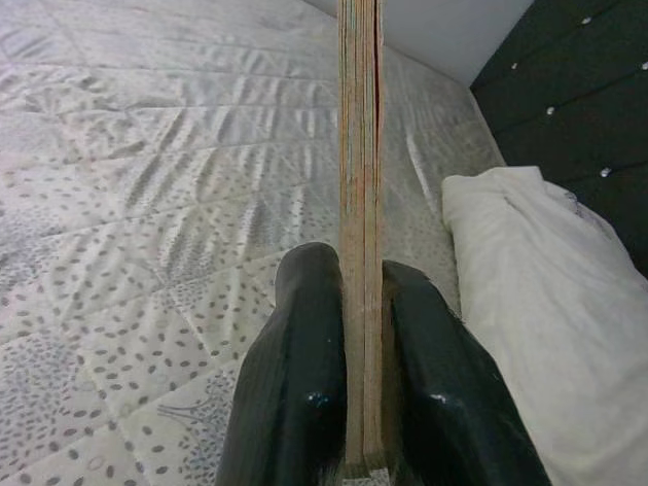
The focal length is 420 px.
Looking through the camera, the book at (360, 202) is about 3.4 inches away.
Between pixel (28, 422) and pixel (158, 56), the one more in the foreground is pixel (28, 422).
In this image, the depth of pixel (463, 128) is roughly 45.1 inches.
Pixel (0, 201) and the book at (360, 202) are 18.5 inches apart.
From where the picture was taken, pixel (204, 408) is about 14.9 inches away.
